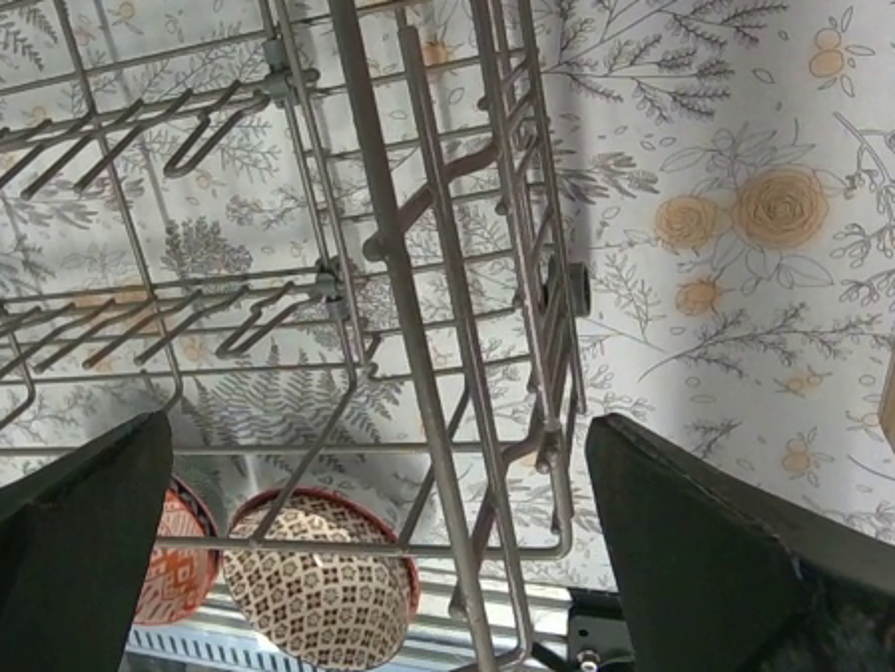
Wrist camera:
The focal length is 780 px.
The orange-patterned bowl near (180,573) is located 41.8cm from the end effector's fingertips.
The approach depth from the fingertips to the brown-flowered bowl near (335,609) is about 6.2cm.
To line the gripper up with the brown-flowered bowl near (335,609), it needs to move 2.4cm left.
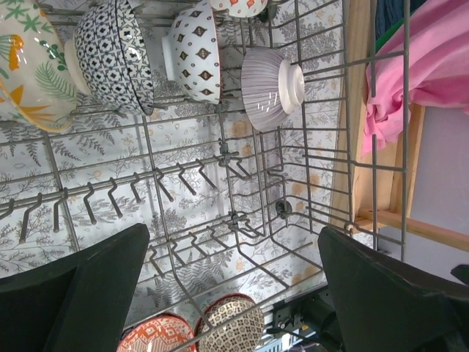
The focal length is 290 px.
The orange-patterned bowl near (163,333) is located 35.9cm from the end effector's fingertips.
